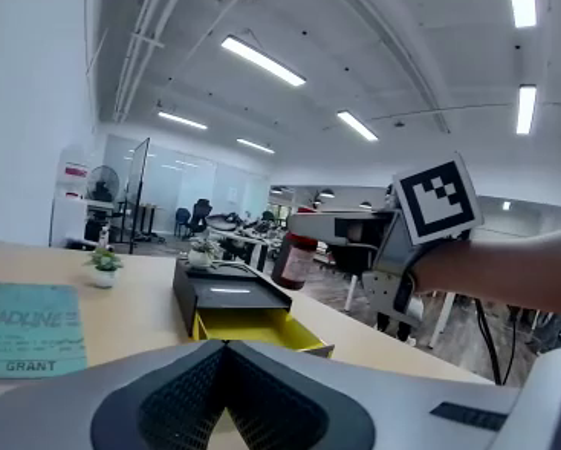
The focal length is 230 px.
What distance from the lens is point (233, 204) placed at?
19.522 ft

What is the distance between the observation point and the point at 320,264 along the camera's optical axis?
5.868 m

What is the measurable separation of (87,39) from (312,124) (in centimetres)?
534.1

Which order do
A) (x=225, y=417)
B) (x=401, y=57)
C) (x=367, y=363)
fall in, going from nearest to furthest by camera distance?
(x=225, y=417), (x=367, y=363), (x=401, y=57)

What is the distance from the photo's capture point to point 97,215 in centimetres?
266.9

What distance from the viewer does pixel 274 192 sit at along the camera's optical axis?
19.894ft

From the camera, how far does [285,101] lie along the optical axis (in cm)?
505.3

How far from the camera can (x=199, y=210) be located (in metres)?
5.426

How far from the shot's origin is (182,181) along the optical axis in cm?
540.8

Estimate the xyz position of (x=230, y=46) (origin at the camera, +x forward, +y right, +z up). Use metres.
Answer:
(2.237, -0.487, 2.073)

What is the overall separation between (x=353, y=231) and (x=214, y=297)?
309 millimetres

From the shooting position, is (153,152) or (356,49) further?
(153,152)

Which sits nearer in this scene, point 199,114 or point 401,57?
point 401,57

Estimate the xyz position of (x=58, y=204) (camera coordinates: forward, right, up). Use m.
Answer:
(1.407, -1.878, 0.182)

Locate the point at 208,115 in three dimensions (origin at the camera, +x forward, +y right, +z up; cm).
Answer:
(542.6, -176.5, 286.4)

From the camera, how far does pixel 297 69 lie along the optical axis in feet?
12.479

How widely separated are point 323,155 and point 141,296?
592.4cm

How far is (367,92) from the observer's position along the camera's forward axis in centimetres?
416.7

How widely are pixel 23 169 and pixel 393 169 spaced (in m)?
6.113

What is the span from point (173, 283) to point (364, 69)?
4.379m

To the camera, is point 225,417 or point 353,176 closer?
point 225,417

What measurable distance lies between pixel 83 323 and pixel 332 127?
251.39 inches

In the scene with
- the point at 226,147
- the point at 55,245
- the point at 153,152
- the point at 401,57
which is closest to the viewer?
the point at 55,245
